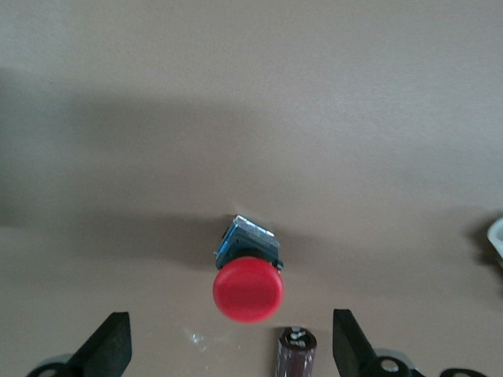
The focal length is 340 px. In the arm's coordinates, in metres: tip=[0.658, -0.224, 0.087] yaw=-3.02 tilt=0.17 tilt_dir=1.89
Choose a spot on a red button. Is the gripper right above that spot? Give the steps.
Red button: pixel (248, 288)
Spot straight below the gripper: (234, 291)
Error right in the picture ≈ 0.007 m
Error up in the picture ≈ 0.001 m
Picture right, in the arm's axes = (cos(yaw), sin(yaw)) = (cos(-3.02), sin(-3.02)) = (-0.993, -0.121)
Picture up, in the arm's axes = (-sin(yaw), cos(yaw)) = (0.121, -0.993)
Move = error right · picture right + error up · picture up = 0.007 · (-0.993, -0.121) + 0.001 · (0.121, -0.993) = (-0.007, -0.002) m
Target = tip + move = (0.658, -0.224) + (-0.007, -0.002) = (0.651, -0.226) m
Length of the move = √((-0.007)² + (-0.002)²) = 0.007 m
Lined up (within 0.02 m)? 0.007 < 0.02, so yes
